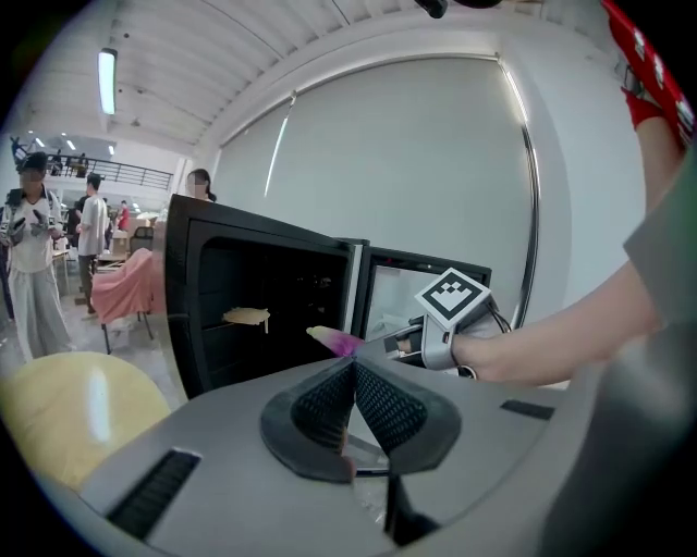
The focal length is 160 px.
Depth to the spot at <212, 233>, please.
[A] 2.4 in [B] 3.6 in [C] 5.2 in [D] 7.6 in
C

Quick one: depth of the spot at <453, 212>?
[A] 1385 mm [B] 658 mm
B

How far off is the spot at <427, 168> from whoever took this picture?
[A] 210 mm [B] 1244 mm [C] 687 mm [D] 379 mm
C

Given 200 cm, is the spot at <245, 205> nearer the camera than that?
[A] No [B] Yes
B

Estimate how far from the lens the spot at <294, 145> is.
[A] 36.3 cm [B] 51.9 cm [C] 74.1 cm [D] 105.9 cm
D

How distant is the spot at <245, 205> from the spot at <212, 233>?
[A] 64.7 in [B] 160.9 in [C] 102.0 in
A

